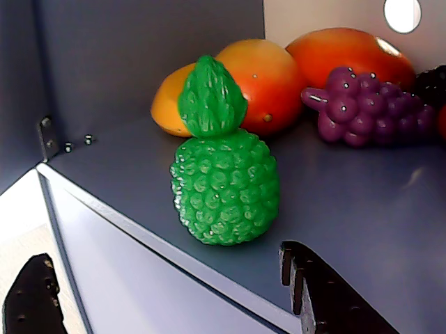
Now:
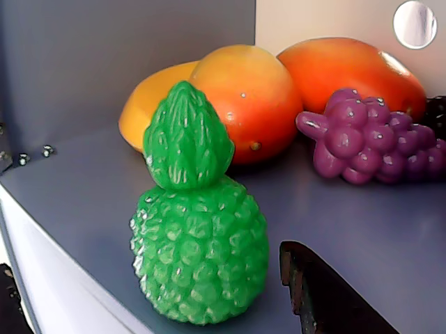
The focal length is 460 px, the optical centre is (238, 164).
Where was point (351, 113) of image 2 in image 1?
[346, 85]
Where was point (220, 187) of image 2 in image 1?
[238, 134]
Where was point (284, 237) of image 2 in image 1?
[295, 188]
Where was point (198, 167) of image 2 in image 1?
[220, 117]
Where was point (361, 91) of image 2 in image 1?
[356, 69]
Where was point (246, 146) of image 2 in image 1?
[259, 118]
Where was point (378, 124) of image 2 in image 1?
[369, 93]
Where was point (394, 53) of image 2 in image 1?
[385, 38]
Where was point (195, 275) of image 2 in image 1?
[223, 198]
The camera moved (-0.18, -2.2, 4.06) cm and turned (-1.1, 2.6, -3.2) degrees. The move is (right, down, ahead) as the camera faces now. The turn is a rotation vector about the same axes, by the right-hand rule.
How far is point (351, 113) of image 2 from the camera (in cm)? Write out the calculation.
Match in image 1: (346, 85)
Lens distortion: small
Without the rotation = (346, 85) rotated by (1.1, -2.6, 3.2) degrees = (329, 82)
Shift in y = 82 − 113 = -31 px
Pixels from centre = 82 − 164 = -82 px
Depth = (focal length × move down − pixels from centre × move ahead) / shift = (460 × (-2.2) − (-82) × 4.06) / (-31) = (-1012 − (-332.92)) / (-31) = -679.08 / (-31) = 21.9 cm
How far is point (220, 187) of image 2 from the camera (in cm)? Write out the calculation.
Match in image 1: (238, 134)
Lens distortion: small
Without the rotation = (238, 134) rotated by (1.1, -2.6, 3.2) degrees = (219, 125)
Shift in y = 125 − 187 = -62 px
Pixels from centre = 125 − 164 = -39 px
Depth = (focal length × move down − pixels from centre × move ahead) / shift = (460 × (-2.2) − (-39) × 4.06) / (-62) = (-1012 − (-158.34)) / (-62) = -853.66 / (-62) = 13.8 cm
